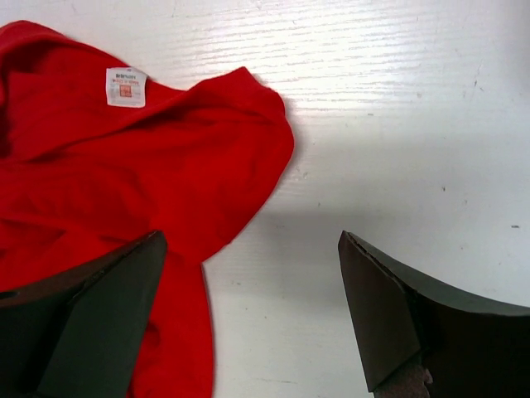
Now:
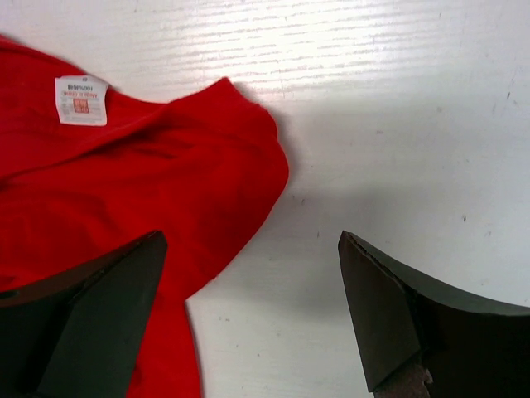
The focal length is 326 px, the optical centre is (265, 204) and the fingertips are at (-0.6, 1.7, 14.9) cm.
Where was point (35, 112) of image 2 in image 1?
[88, 95]
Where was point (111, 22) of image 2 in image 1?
[152, 25]
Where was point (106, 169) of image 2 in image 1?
[143, 141]
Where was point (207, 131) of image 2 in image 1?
[228, 109]
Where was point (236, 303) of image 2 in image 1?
[247, 266]
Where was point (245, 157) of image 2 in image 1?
[258, 131]
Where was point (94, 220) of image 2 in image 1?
[129, 188]
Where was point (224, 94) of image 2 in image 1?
[242, 78]
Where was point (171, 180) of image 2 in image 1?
[195, 153]
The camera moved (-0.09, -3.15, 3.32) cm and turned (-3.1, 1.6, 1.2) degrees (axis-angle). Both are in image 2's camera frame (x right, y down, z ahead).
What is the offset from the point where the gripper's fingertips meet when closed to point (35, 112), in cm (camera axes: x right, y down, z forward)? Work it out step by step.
Same point in image 1: (88, 95)
Lens distortion: small
Without the rotation = (88, 95) rotated by (3.1, -1.6, -1.2) degrees = (70, 77)
Shift in x = 70 - 35 = 35 px
Pixels from centre = 70 - 265 = -195 px
Depth = (focal length * move right - pixels from centre * move ahead) / shift = (326 * (-0.09) - (-195) * 3.32) / 35 = (-29.34 - (-647.4)) / 35 = 618.06 / 35 = 17.7 cm
Right of the camera ~ -12.7 cm
Down from the camera ~ -5.1 cm
Offset = (right, down, depth) - fingertips = (-12.7, -5.1, 17.7) - (-0.6, 1.7, 14.9) = (-12.1, -6.8, 2.8) cm
Between the fingers? no
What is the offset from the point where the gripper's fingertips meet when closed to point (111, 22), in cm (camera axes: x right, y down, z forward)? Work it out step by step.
Same point in image 1: (152, 25)
Lens distortion: small
Without the rotation = (152, 25) rotated by (3.1, -1.6, -1.2) degrees = (134, 2)
Shift in x = 134 - 111 = 23 px
Pixels from centre = 134 - 265 = -131 px
Depth = (focal length * move right - pixels from centre * move ahead) / shift = (326 * (-0.09) - (-131) * 3.32) / 23 = (-29.34 - (-434.92)) / 23 = 405.58 / 23 = 17.6 cm
Right of the camera ~ -8.5 cm
Down from the camera ~ -9.9 cm
Offset = (right, down, depth) - fingertips = (-8.5, -9.9, 17.6) - (-0.6, 1.7, 14.9) = (-7.9, -11.6, 2.7) cm
Between the fingers? no
